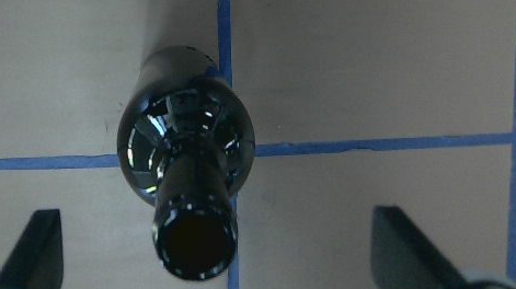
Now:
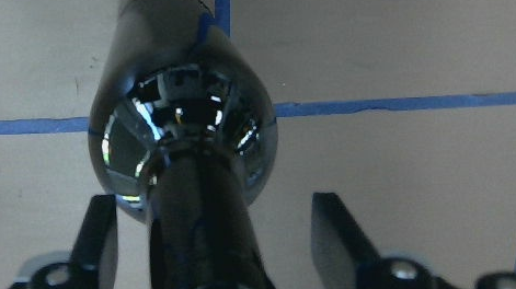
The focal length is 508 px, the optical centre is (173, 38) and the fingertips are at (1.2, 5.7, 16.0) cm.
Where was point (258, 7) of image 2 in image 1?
[254, 61]
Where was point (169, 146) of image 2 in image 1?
[170, 137]
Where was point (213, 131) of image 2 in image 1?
[206, 130]
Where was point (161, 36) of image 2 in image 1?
[170, 71]
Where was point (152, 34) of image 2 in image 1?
[164, 70]
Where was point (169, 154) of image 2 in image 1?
[170, 142]
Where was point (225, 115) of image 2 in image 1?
[215, 125]
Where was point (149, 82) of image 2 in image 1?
[160, 102]
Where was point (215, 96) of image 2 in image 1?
[208, 112]
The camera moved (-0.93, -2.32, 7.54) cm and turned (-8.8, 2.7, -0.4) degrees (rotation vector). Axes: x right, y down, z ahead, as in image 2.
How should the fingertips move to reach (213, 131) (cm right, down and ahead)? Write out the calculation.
In image 1: (206, 130)
Lens distortion: small
Without the rotation = (206, 130) rotated by (8.8, -2.7, 0.4) degrees = (181, 51)
Disparity in y = 51 - 131 = -80 px
Pixels from centre = 51 - 38 = 13 px
Depth = (focal length * move down - pixels from centre * move ahead) / disparity = (508 * (-2.32) - 13 * 7.54) / (-80) = (-1178.56 - 98.02) / (-80) = -1276.58 / (-80) = 16.0 cm
Right of the camera = (x - centre x) * depth / focal length = (213 - 173) * 16.0 / 508 = 1.3 cm
Down from the camera = (y - centre y) * depth / focal length = (131 - 38) * 16.0 / 508 = 2.9 cm
From the fingertips = (right, down, depth) - fingertips = (1.3, 2.9, 16.0) - (1.2, 5.7, 16.0) = (0.1, -2.8, 0.0) cm
Would closing now pinch that exact spot? no
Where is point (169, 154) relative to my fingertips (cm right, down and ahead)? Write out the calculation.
In image 1: (170, 142)
Lens distortion: small
Without the rotation = (170, 142) rotated by (8.8, -2.7, 0.4) degrees = (146, 63)
Disparity in y = 63 - 154 = -91 px
Pixels from centre = 63 - 38 = 25 px
Depth = (focal length * move down - pixels from centre * move ahead) / disparity = (508 * (-2.32) - 25 * 7.54) / (-91) = (-1178.56 - 188.5) / (-91) = -1367.06 / (-91) = 15.0 cm
Right of the camera = (x - centre x) * depth / focal length = (169 - 173) * 15.0 / 508 = -0.1 cm
Down from the camera = (y - centre y) * depth / focal length = (154 - 38) * 15.0 / 508 = 3.4 cm
From the fingertips = (right, down, depth) - fingertips = (-0.1, 3.4, 15.0) - (1.2, 5.7, 16.0) = (-1.3, -2.3, -1.0) cm
Would closing now pinch that exact spot? no
